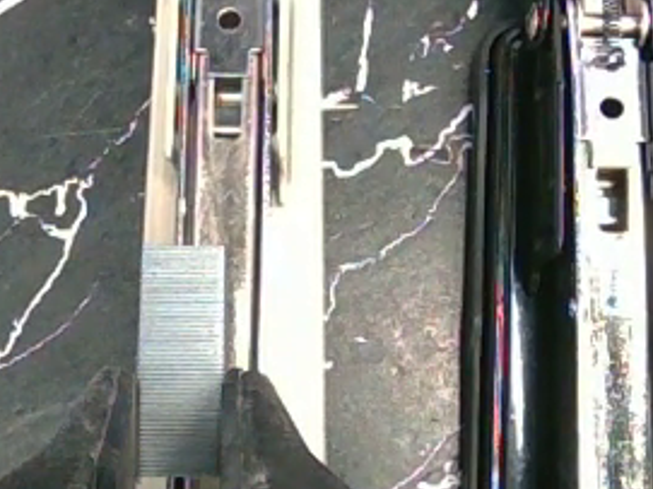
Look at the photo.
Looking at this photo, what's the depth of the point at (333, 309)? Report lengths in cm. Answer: around 19.9 cm
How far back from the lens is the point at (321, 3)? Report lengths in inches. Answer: around 8.3 in
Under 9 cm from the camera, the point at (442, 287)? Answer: no
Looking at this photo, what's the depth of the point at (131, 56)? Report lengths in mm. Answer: around 208 mm
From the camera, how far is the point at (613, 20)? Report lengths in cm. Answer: around 18.2 cm
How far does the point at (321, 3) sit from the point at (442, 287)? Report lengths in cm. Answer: around 6.1 cm
